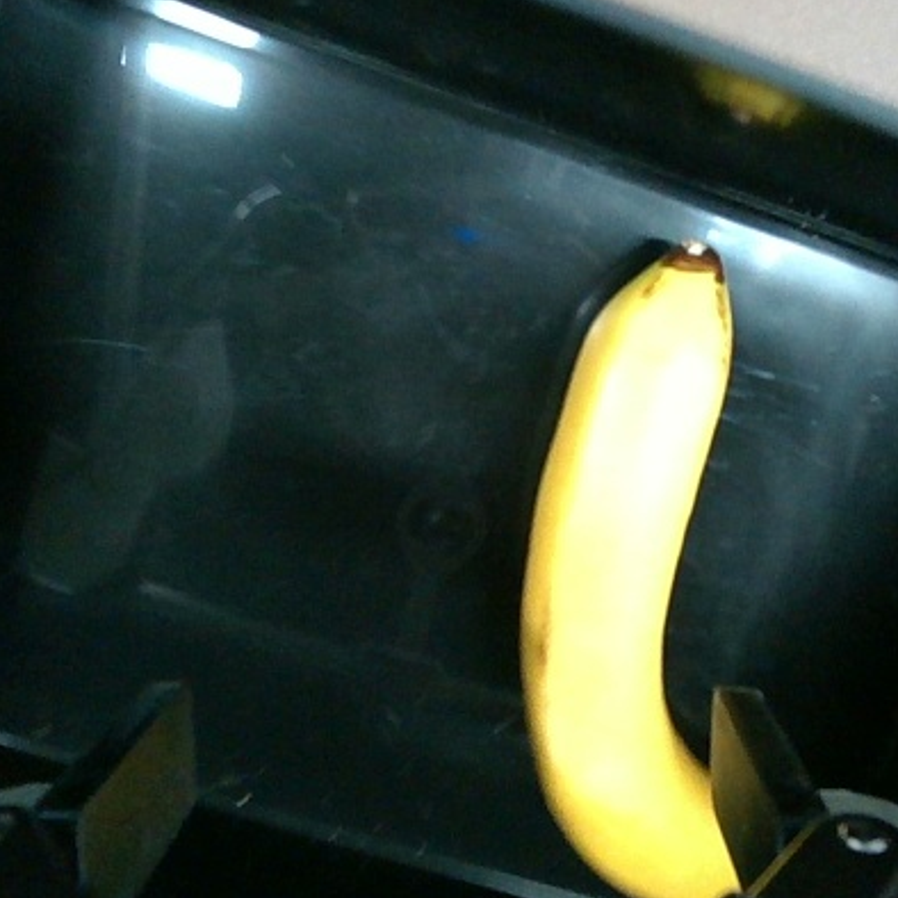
[request] Where does the banana located at (625, 789) sit, left or right, with respect to the gripper?
[reply] The answer is right.
[request] Tell me the distance from the viewpoint to the banana located at (625, 789).
[reply] 8.7 inches or so.
